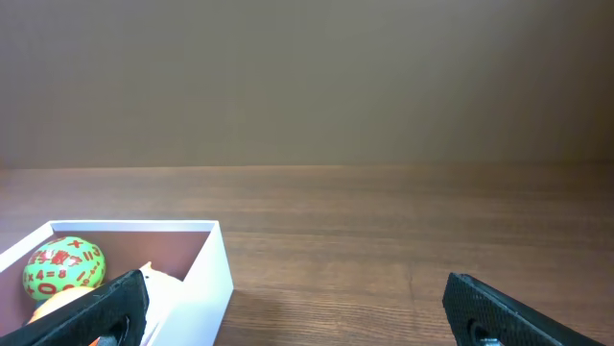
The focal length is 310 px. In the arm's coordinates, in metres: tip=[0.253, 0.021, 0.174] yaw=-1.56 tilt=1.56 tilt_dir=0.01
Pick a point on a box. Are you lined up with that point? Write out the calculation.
Box: pixel (179, 244)
Spot straight below the gripper: below the image
Offset right in the image ≈ -0.139 m
Offset up in the image ≈ 0.189 m
Image right, in the arm's axes = (cos(yaw), sin(yaw)) = (cos(-1.56), sin(-1.56)) = (0.011, -1.000)
Image up, in the arm's axes = (-sin(yaw), cos(yaw)) = (1.000, 0.011)
Move = offset right × image right + offset up × image up = -0.139 × (0.011, -1.000) + 0.189 × (1.000, 0.011) = (0.187, 0.141) m
New position = tip + move = (0.253, 0.021) + (0.187, 0.141) = (0.440, 0.162) m
Distance to move = √(0.187² + 0.141²) = 0.234 m
Lined up (within 0.02 m)? 0.234 ≥ 0.02, so no
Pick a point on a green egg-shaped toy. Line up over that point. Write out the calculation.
Green egg-shaped toy: pixel (67, 264)
Spot straight below the gripper: below the image
Offset right in the image ≈ -0.227 m
Offset up in the image ≈ 0.147 m
Image right, in the arm's axes = (cos(yaw), sin(yaw)) = (cos(-1.56), sin(-1.56)) = (0.011, -1.000)
Image up, in the arm's axes = (-sin(yaw), cos(yaw)) = (1.000, 0.011)
Move = offset right × image right + offset up × image up = -0.227 × (0.011, -1.000) + 0.147 × (1.000, 0.011) = (0.145, 0.229) m
New position = tip + move = (0.253, 0.021) + (0.145, 0.229) = (0.398, 0.250) m
Distance to move = √(0.145² + 0.229²) = 0.271 m
Lined up to begin with (within 0.02 m)? 0.271 ≥ 0.02, so no
